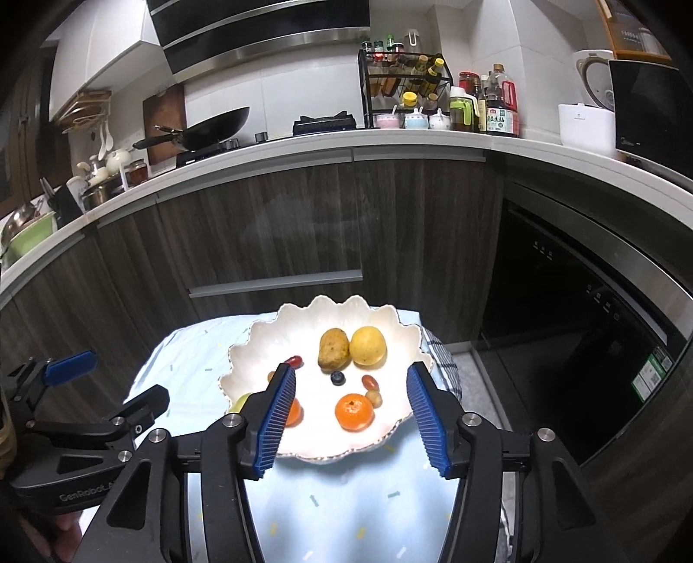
(1) Viewing this image upside down (turned, not mirrored), which side of the wok is the yellow lemon on, left or right?
Solution: left
(2) Putting the wok and the brown oval fruit seen at (x=334, y=349) in a lunchbox without changing their sideways order in the image, on which side does the wok end up: left or right?
Solution: left
(3) Suppose someone insists the brown oval fruit seen at (x=334, y=349) is not farther from the camera than the wok. Are they right or wrong?
Solution: right
(4) If someone said the wok is nearer the camera than the brown oval fruit seen at (x=334, y=349), would they be right or wrong?
Solution: wrong
